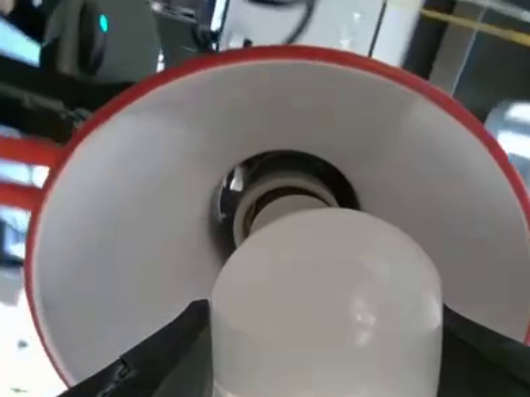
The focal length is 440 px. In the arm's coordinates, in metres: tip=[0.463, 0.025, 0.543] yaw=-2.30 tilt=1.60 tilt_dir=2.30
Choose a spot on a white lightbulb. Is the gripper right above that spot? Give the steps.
White lightbulb: pixel (324, 325)
Spot straight below the gripper: left of the image
Offset right in the image: about 0.009 m
Offset up in the image: about 0.014 m
Image right, in the arm's axes = (cos(yaw), sin(yaw)) = (cos(-2.30), sin(-2.30)) = (-0.666, -0.746)
Image up, in the arm's axes = (-sin(yaw), cos(yaw)) = (0.746, -0.666)
Move = offset right * image right + offset up * image up = 0.009 * (-0.666, -0.746) + 0.014 * (0.746, -0.666) = (0.004, -0.016) m
Target = tip + move = (0.463, 0.025) + (0.004, -0.016) = (0.467, 0.009) m
Length of the move = sqrt(0.004^2 + (-0.016)^2) = 0.016 m
Lined up (within 0.02 m)? 0.016 < 0.02, so yes
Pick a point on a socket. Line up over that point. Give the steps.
Socket: pixel (273, 197)
Spot straight below the gripper: left of the image
Offset right in the image: about 0.013 m
Offset up in the image: about -0.039 m
Image right, in the arm's axes = (cos(yaw), sin(yaw)) = (cos(-2.30), sin(-2.30)) = (-0.666, -0.746)
Image up, in the arm's axes = (-sin(yaw), cos(yaw)) = (0.746, -0.666)
Move = offset right * image right + offset up * image up = 0.013 * (-0.666, -0.746) + (-0.039) * (0.746, -0.666) = (-0.038, 0.016) m
Target = tip + move = (0.463, 0.025) + (-0.038, 0.016) = (0.425, 0.041) m
Length of the move = sqrt((-0.038)^2 + 0.016^2) = 0.041 m
Lined up before the move (within 0.02 m)? 0.041 >= 0.02, so no
